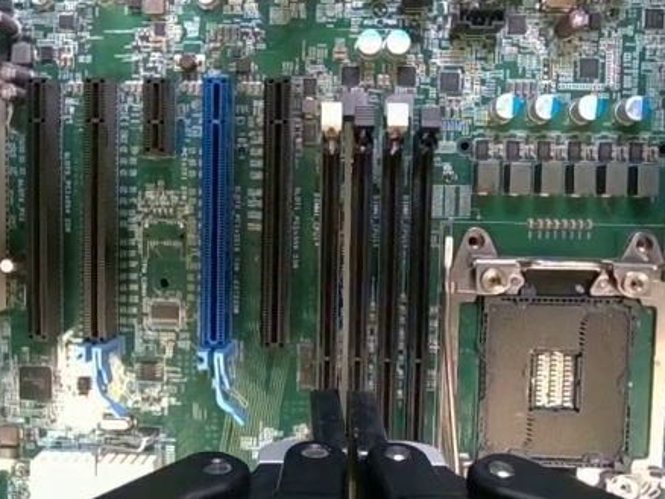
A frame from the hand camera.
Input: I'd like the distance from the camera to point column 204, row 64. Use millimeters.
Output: Depth: 201 mm.
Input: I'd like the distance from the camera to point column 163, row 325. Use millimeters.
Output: Depth: 207 mm.
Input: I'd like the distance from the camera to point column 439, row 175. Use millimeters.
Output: Depth: 204 mm.
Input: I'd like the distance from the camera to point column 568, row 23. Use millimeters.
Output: Depth: 193 mm.
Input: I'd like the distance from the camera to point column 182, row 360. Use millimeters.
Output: Depth: 207 mm.
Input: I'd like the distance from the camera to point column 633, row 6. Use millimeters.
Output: Depth: 201 mm.
